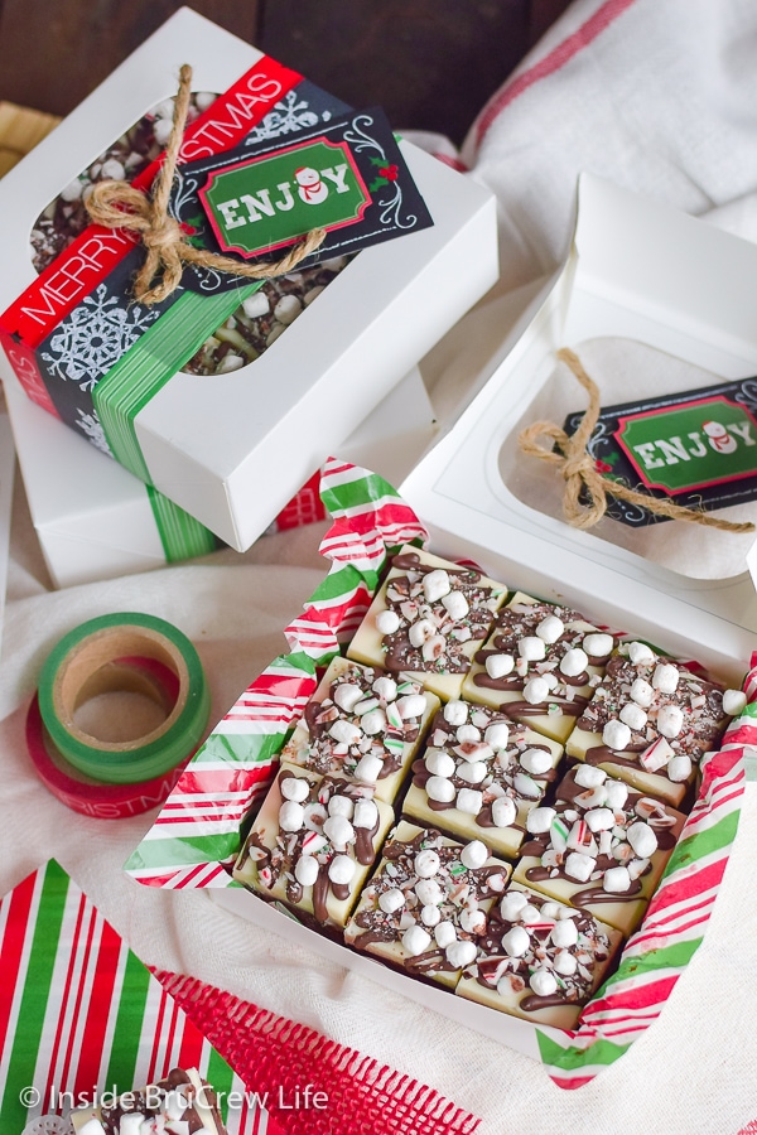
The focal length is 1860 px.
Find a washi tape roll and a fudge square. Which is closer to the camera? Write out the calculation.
Washi tape roll: at (111, 674), depth ≈ 70.7 cm
Fudge square: at (599, 846), depth ≈ 61.5 cm
Comparison: 61.5 < 70.7
Closer to the camera: fudge square
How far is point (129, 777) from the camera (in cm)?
66.6
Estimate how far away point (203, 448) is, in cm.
64.5
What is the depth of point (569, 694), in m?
0.643
